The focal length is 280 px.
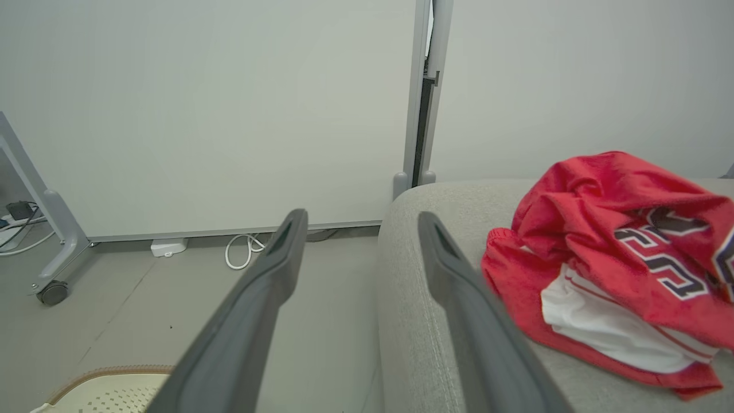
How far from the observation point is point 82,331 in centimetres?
62.6

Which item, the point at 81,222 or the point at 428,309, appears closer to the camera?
the point at 428,309

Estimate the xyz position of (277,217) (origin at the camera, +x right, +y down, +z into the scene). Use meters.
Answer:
(-0.254, 0.038, 0.819)

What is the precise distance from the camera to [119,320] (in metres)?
0.657

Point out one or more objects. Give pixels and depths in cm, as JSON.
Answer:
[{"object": "seat", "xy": [424, 332], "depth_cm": 28.4}]

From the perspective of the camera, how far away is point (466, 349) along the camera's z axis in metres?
0.066

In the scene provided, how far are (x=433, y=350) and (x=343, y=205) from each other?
58.7cm

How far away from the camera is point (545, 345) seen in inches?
9.20

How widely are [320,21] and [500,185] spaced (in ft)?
1.591

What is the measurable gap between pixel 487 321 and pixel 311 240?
2.826 ft

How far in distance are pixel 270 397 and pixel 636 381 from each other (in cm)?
55.3

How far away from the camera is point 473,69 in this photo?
2.113 ft

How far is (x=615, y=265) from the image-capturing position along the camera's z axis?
7.66 inches

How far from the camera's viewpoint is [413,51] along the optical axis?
61.8cm

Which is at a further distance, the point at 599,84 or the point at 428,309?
the point at 599,84

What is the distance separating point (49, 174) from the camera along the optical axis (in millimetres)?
686

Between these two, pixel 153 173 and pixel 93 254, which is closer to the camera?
pixel 153 173

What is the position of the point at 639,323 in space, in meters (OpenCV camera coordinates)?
(0.198, 0.086, 0.189)
